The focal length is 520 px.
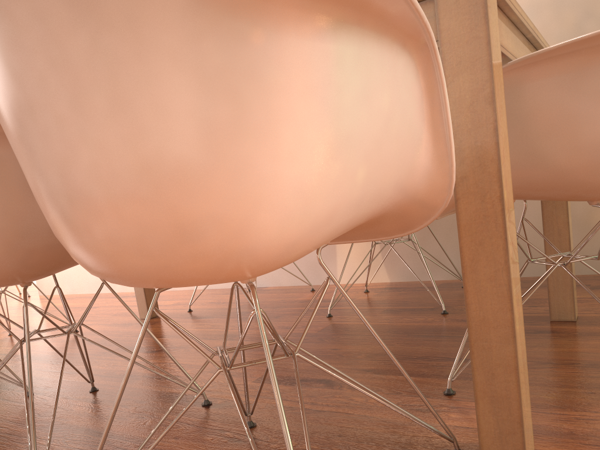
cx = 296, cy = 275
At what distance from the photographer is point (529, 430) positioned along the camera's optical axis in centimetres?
89

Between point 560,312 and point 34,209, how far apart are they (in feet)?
5.02

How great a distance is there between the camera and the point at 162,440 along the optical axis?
1.20 metres

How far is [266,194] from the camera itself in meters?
0.57

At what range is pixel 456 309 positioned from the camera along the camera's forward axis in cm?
202

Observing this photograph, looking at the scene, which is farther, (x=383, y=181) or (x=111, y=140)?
(x=383, y=181)

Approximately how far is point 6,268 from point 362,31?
0.84m

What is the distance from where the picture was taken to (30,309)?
380 cm

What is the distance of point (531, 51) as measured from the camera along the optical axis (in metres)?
1.20

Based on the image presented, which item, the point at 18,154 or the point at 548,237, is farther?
the point at 548,237

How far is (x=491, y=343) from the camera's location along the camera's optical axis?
85 centimetres

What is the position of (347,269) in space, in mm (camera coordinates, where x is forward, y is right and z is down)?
(2924, 291, -34)

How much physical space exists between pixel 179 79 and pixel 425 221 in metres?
0.51

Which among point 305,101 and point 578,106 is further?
point 578,106

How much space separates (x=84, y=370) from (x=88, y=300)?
6.85ft

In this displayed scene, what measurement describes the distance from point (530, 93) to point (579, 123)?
11cm

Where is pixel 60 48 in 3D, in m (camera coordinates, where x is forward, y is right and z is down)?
(0.52, -0.24, -0.23)

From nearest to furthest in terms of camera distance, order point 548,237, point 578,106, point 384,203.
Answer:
point 384,203
point 578,106
point 548,237

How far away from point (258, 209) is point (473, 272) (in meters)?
0.43

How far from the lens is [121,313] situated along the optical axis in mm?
3042

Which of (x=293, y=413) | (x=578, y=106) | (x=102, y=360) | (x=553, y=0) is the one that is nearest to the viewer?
(x=578, y=106)

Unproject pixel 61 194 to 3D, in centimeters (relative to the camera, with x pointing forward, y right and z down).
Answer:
(61, -28, -10)

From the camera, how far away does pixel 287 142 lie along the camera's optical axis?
55 cm
